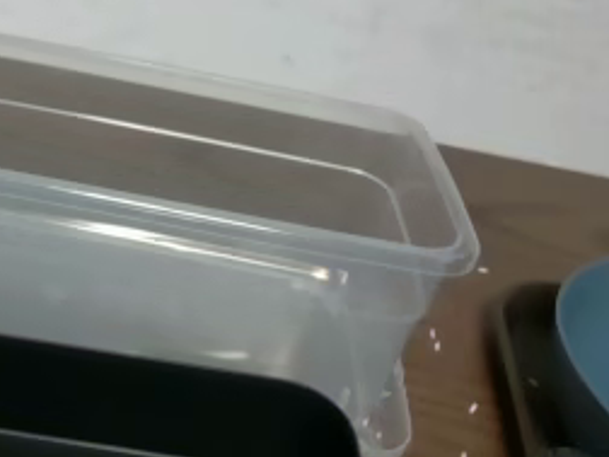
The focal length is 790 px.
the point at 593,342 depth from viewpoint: 41.8 centimeters
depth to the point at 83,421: 29.3 centimeters
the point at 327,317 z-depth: 29.8 centimeters
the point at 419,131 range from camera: 38.2 centimeters
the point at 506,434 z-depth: 37.5 centimeters
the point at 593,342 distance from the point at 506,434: 7.6 centimeters
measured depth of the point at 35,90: 37.2 centimeters
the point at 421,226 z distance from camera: 33.5 centimeters
